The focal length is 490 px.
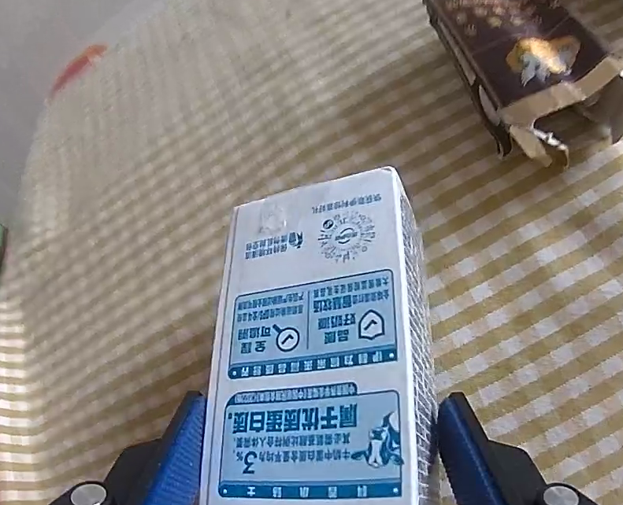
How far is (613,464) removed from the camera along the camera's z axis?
0.357ft

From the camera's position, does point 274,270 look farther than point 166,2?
No

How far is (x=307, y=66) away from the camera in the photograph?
0.225 meters

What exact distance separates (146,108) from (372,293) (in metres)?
0.223

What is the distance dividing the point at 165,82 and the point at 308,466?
0.835 ft

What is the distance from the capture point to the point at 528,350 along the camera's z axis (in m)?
0.134

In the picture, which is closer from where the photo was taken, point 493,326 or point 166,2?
point 493,326

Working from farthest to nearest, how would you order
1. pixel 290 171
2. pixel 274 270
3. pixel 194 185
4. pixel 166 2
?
pixel 166 2 → pixel 194 185 → pixel 290 171 → pixel 274 270

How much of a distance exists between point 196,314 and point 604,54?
18.4 centimetres

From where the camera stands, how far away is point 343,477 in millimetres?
91

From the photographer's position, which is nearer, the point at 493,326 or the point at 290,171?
the point at 493,326

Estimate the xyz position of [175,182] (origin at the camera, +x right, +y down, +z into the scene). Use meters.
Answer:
(-0.068, -0.036, 0.236)

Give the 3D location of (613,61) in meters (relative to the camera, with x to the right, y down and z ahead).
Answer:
(0.099, -0.065, 0.129)

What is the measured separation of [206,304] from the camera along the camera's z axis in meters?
0.195

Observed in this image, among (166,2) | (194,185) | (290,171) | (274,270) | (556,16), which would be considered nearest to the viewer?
(274,270)

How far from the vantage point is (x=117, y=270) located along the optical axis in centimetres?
23.1

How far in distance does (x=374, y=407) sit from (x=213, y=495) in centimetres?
4.3

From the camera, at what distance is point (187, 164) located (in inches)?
9.29

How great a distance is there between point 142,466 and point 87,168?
9.60 inches

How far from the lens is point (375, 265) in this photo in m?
0.114

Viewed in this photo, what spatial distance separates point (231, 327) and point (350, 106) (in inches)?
4.75

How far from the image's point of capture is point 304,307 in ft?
0.381

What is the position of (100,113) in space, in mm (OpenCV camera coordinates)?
(-146, -98, 305)
